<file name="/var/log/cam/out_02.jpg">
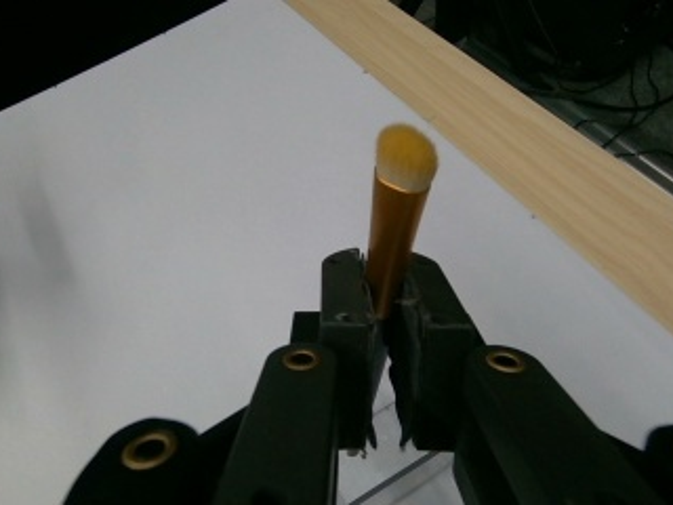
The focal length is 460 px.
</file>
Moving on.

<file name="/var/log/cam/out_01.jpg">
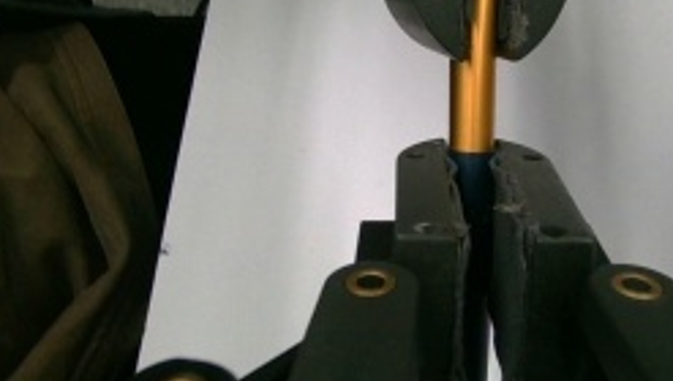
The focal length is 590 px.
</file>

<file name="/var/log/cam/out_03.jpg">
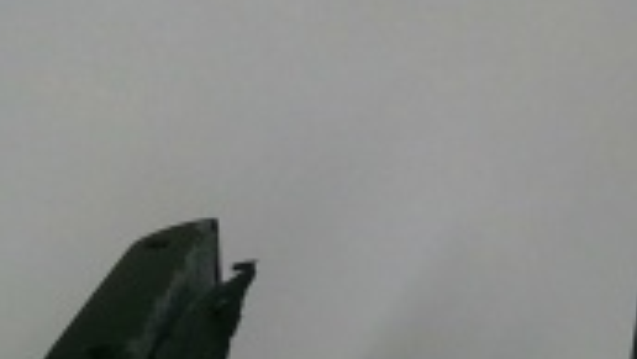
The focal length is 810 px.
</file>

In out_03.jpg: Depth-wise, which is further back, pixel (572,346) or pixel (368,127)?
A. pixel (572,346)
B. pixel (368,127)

B

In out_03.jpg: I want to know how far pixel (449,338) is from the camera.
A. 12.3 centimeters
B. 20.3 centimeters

B

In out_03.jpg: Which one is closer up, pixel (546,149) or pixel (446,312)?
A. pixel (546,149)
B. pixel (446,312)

B

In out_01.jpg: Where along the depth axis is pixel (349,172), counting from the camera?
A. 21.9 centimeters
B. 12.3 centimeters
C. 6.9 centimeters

A

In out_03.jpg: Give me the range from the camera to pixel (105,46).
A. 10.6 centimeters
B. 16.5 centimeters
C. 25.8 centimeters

C

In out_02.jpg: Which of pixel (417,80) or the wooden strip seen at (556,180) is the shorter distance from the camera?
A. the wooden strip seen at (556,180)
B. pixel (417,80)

A

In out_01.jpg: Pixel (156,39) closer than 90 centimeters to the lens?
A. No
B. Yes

B

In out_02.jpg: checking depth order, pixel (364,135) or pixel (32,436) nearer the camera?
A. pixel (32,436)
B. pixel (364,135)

A

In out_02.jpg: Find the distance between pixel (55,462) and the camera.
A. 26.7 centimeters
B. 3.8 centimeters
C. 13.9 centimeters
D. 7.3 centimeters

A

